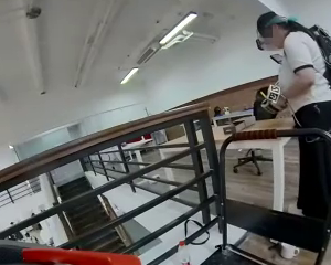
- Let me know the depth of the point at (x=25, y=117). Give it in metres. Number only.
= 4.75
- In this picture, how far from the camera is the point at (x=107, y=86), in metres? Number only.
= 6.39
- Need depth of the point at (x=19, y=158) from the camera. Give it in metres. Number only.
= 4.60
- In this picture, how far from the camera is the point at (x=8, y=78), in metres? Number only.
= 3.41
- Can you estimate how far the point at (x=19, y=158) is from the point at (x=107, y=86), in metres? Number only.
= 4.30
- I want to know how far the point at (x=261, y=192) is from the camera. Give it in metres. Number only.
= 1.72
